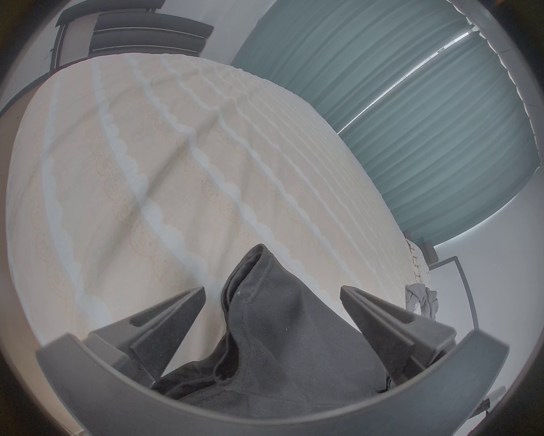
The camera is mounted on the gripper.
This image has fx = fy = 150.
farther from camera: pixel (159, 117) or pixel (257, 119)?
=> pixel (257, 119)
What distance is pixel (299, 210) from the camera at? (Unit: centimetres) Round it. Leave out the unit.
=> 22
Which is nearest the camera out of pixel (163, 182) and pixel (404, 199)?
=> pixel (163, 182)
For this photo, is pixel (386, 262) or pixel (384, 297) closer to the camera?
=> pixel (384, 297)
